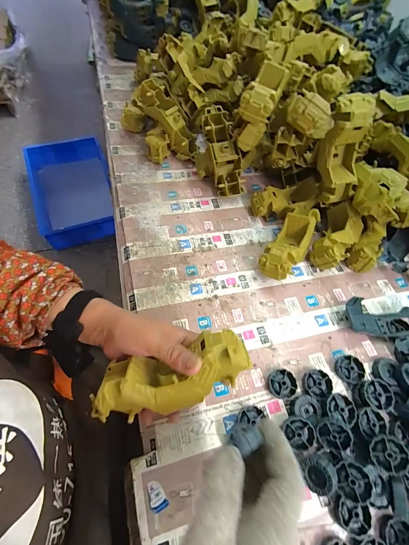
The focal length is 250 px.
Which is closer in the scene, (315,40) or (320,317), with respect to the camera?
(320,317)

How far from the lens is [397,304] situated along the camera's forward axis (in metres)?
0.447

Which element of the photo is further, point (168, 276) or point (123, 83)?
point (123, 83)

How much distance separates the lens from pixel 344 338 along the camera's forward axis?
0.404 metres

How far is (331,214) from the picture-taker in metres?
0.493

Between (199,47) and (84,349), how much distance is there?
0.698 m

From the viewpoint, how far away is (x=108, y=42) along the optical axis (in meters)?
0.873

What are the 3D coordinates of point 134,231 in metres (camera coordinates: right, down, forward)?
(-0.132, -0.076, 0.476)

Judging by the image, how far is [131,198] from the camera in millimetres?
522

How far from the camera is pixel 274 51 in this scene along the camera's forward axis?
506 millimetres

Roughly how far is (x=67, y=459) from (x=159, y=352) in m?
0.164

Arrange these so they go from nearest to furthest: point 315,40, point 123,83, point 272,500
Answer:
point 272,500, point 315,40, point 123,83

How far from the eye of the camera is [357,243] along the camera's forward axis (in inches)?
17.54

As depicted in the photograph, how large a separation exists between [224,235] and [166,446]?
0.350 metres

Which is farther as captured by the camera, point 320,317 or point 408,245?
point 408,245

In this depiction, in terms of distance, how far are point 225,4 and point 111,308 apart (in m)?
0.967

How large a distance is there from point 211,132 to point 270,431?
51.0 cm

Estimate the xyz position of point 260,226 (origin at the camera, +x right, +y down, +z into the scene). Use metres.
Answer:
(0.113, -0.094, 0.516)

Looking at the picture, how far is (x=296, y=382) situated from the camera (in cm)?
36.1

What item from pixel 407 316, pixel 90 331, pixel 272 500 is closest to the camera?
pixel 272 500

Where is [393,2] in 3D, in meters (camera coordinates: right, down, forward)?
(1.144, -1.631, 1.529)

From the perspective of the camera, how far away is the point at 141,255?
0.450 meters

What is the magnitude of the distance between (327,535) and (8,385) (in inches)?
14.96
